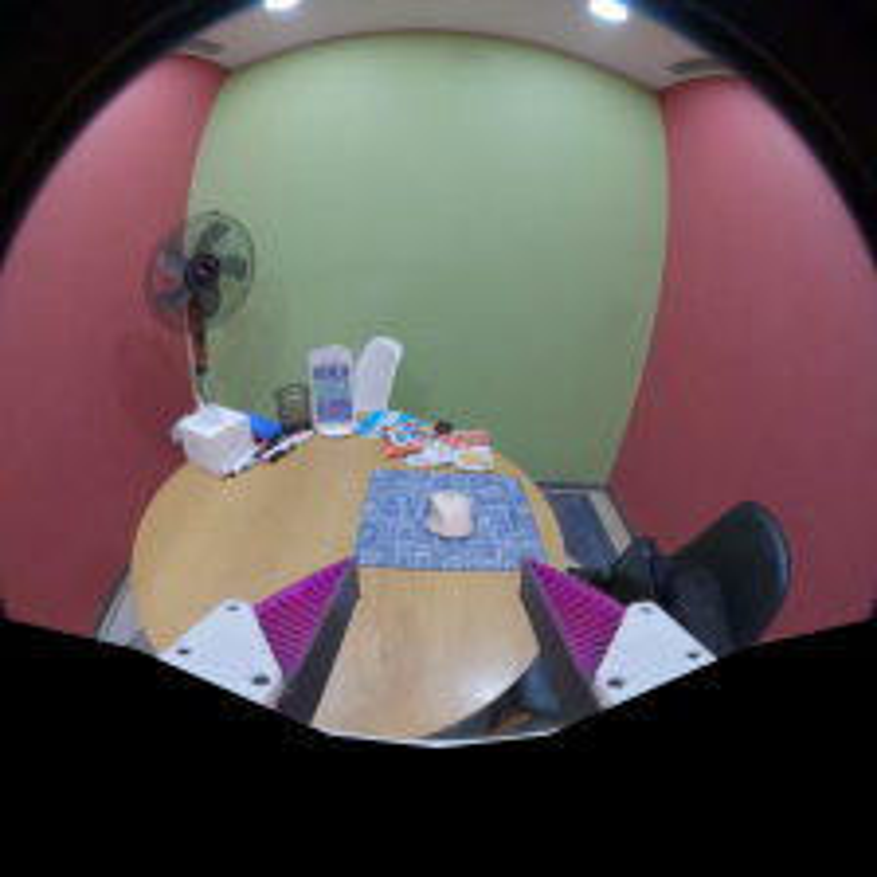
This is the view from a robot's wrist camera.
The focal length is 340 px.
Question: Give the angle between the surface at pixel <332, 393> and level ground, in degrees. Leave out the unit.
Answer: 87

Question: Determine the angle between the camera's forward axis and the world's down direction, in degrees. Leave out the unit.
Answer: 61

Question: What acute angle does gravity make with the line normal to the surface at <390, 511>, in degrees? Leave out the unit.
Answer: 1

